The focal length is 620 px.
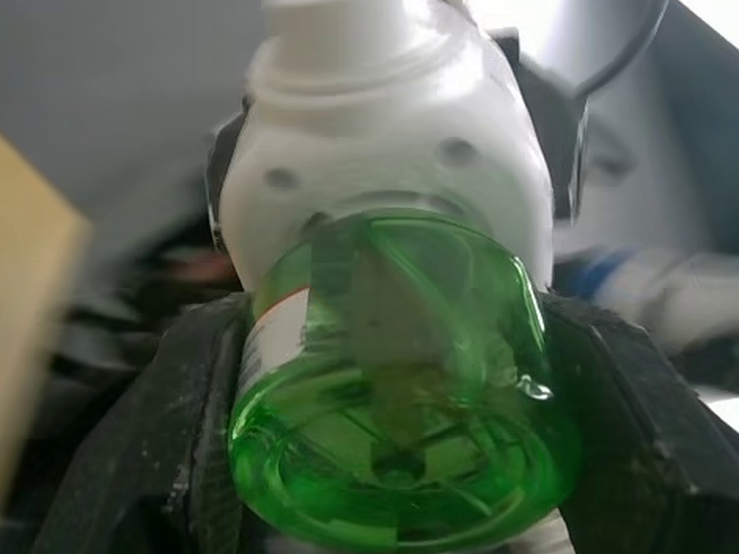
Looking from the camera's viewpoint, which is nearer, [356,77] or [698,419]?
[698,419]

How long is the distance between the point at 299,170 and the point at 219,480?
44 mm

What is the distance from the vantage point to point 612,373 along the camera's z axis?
2.73 inches

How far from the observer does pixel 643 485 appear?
0.063 meters

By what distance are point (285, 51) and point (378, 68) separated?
0.014 meters

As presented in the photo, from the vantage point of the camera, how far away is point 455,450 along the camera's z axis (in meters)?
0.074

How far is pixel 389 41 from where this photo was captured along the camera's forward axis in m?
0.090

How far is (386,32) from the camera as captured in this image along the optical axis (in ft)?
0.292

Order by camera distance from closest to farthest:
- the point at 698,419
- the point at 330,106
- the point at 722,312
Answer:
the point at 698,419, the point at 330,106, the point at 722,312

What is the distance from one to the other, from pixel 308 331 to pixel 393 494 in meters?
0.024

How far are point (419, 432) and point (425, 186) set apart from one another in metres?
0.037

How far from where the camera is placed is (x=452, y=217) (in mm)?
90

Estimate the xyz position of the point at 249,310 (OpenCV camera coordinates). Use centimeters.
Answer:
(-1.6, 0.4, 8.3)

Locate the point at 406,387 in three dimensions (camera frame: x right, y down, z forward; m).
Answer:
(0.004, 0.012, 0.067)

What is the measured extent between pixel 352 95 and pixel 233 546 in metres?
0.062

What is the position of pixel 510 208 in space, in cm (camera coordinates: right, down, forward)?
(2.0, -1.0, 9.1)

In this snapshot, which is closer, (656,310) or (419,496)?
(419,496)

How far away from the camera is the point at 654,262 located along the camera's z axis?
33.7 cm

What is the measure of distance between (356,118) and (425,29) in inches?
0.78

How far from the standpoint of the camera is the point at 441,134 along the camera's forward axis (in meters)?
0.085

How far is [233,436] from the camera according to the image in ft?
0.229

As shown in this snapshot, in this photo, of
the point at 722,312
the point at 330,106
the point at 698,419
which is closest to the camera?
the point at 698,419
